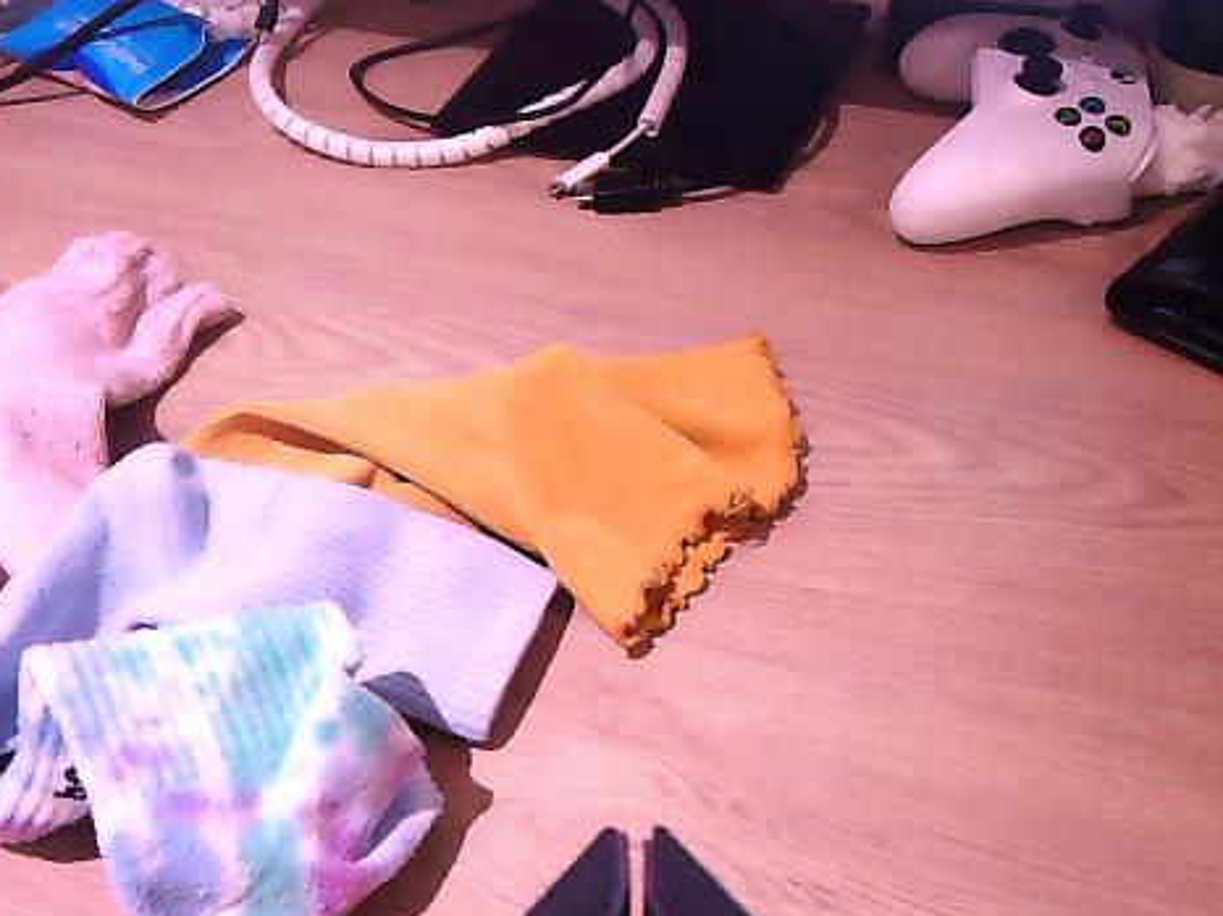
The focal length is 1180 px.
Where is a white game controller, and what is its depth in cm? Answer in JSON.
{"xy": [1056, 143], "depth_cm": 48.6}
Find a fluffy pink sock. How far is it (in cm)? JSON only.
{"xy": [82, 339], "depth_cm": 47.7}
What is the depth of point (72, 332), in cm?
47.7
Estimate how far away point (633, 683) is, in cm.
37.7
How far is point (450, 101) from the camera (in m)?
0.61
